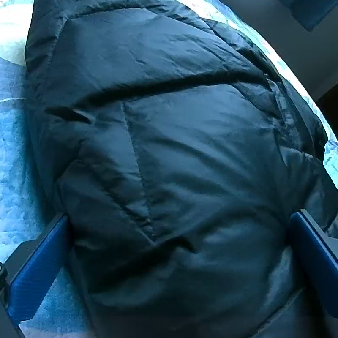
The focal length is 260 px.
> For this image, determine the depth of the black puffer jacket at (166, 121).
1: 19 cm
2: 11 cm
2
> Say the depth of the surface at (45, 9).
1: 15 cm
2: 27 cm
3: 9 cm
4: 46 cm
1
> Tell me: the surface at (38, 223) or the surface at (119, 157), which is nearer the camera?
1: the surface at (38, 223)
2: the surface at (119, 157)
2
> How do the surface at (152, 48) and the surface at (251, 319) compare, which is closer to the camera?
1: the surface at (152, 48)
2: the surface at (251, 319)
2
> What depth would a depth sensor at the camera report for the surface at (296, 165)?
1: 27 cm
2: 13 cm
2
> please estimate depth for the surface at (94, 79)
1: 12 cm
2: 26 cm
1
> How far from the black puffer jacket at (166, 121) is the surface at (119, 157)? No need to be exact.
3 cm.
